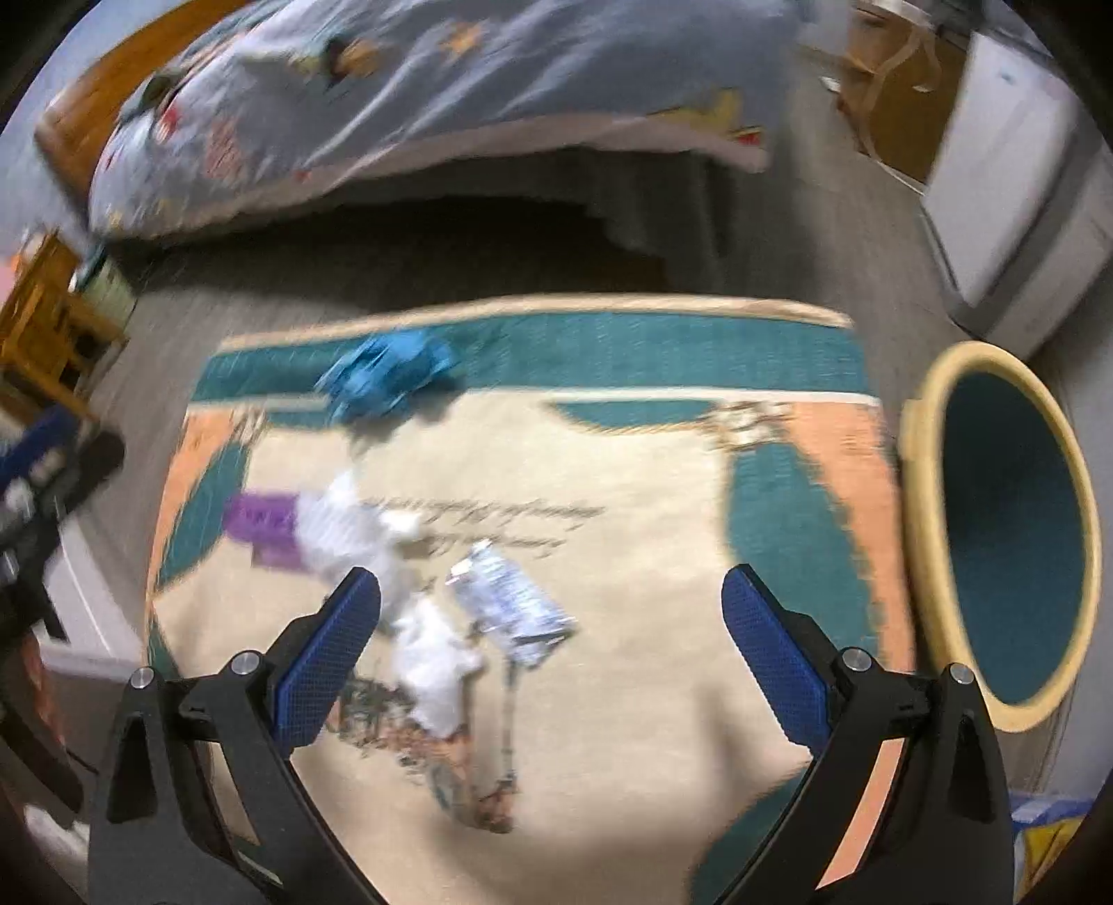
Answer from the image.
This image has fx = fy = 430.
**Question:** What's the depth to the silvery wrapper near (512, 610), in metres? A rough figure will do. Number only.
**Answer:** 0.18

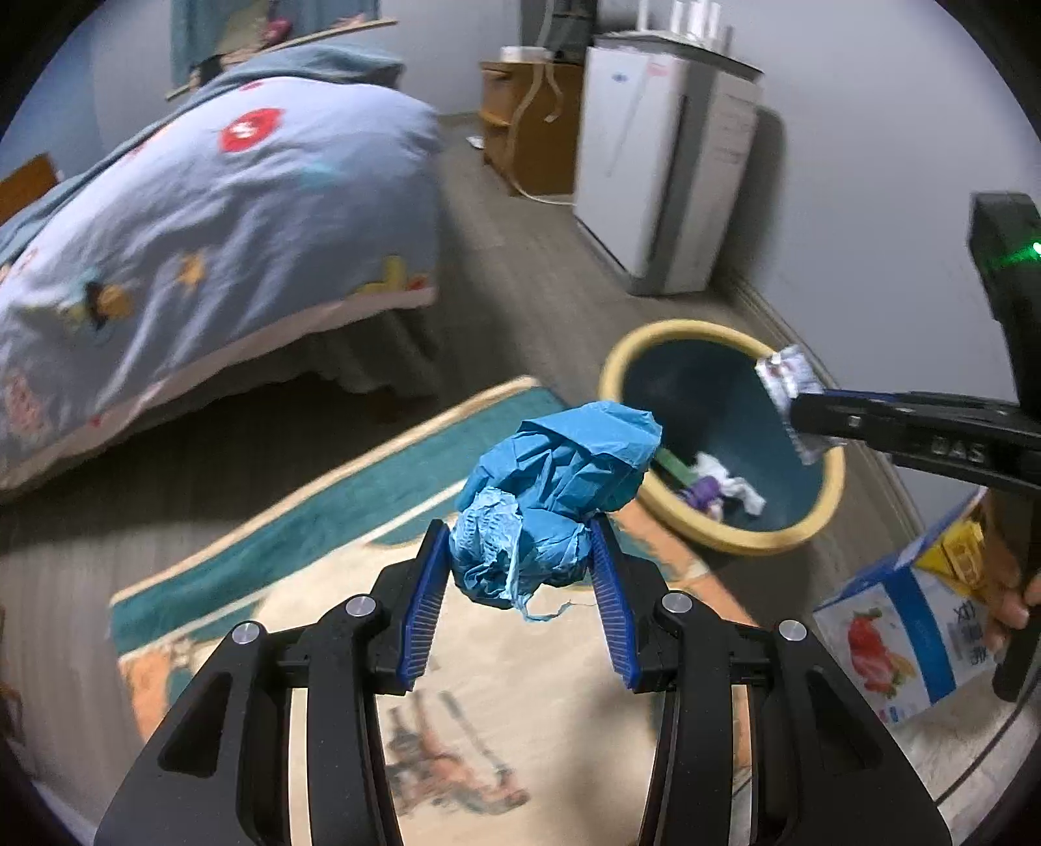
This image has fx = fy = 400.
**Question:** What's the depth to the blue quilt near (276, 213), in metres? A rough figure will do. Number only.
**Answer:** 0.29

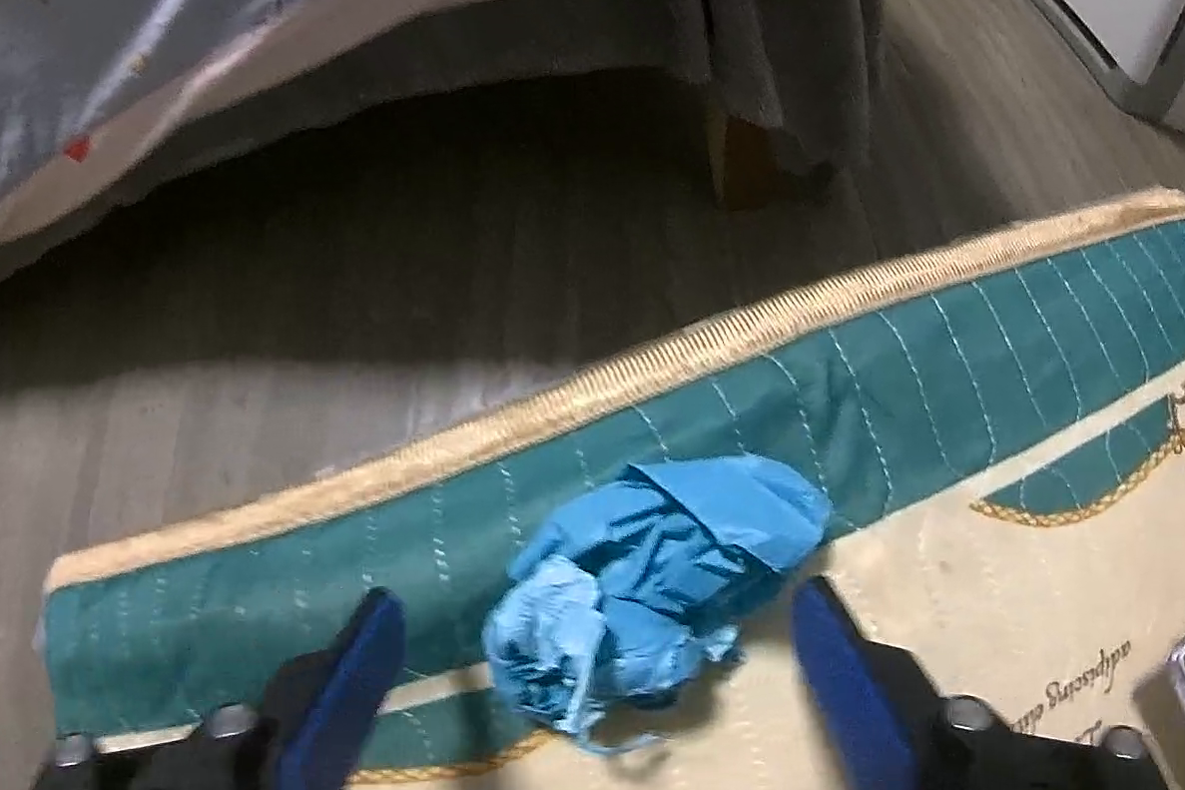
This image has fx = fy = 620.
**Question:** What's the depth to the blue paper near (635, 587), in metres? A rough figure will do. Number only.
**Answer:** 0.12

